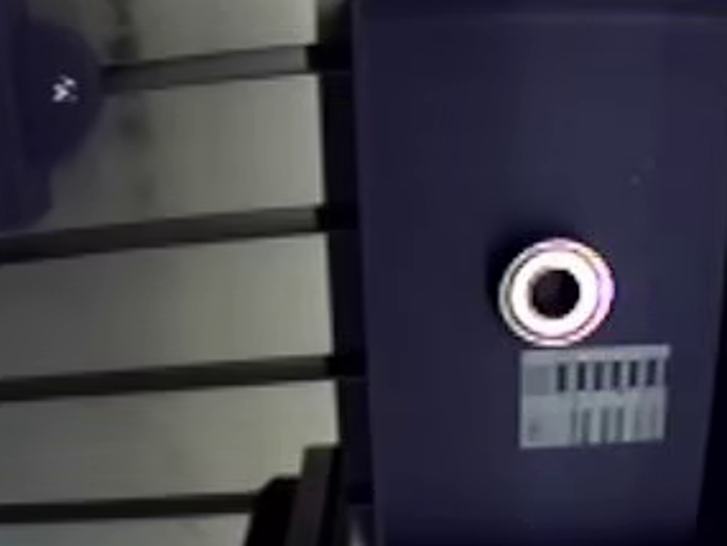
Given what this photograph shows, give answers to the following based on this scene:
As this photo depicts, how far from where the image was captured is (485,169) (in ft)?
0.959

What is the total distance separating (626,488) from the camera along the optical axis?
32.8 cm

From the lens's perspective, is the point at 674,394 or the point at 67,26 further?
the point at 674,394

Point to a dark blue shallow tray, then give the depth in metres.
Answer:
(437, 116), 0.287 metres

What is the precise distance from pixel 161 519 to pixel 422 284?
0.422 feet

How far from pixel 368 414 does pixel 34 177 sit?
128mm

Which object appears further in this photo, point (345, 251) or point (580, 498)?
point (580, 498)

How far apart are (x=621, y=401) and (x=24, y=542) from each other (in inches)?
8.76

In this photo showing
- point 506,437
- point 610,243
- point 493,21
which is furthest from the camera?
point 506,437

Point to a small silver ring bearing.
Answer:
[557, 289]

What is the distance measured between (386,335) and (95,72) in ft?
0.398

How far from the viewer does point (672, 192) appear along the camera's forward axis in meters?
0.295

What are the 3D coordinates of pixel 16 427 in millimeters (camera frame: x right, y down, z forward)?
(-122, 52, 326)

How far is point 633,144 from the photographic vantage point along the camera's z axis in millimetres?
290

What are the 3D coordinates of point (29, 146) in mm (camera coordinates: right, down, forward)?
(-98, -38, 275)

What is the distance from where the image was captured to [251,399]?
324 mm

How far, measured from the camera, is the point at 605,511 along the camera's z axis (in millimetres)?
332

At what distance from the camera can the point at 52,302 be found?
0.311 metres

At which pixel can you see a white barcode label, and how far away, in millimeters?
[613,399], 317 millimeters

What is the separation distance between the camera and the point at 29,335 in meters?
0.314
